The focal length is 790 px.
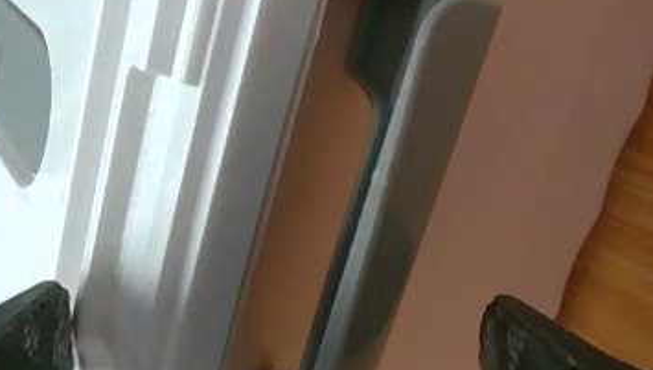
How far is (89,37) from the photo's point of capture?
14.8cm

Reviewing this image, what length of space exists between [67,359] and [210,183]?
48 millimetres

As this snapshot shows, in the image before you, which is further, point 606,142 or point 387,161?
point 606,142

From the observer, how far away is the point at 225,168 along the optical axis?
12.0 centimetres

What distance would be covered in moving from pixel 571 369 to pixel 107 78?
9.0 cm

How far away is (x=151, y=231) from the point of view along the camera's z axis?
12.7 centimetres

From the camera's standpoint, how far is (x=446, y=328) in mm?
198

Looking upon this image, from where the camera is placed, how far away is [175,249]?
0.407 ft

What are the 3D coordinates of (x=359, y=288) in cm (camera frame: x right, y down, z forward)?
(0.5, 1.6, 12.5)

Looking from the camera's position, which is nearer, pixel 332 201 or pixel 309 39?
pixel 309 39

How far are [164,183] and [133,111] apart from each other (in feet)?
0.047

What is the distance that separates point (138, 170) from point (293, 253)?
3.1 cm

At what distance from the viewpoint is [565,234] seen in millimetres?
223

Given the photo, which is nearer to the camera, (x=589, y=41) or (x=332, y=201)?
(x=332, y=201)

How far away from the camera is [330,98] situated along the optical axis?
13.3cm

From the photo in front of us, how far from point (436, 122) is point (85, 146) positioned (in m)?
0.064

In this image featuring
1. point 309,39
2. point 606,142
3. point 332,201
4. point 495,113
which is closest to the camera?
point 309,39

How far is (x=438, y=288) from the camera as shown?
188 mm

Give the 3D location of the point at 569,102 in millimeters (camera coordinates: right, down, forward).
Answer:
(59, -20, 195)

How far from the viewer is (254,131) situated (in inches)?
4.71

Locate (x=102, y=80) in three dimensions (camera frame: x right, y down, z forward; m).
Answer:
(-0.040, -0.018, 0.138)

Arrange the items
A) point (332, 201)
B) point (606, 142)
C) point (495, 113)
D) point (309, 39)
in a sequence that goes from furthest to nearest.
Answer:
point (606, 142) > point (495, 113) > point (332, 201) > point (309, 39)

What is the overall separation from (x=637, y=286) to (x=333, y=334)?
130mm
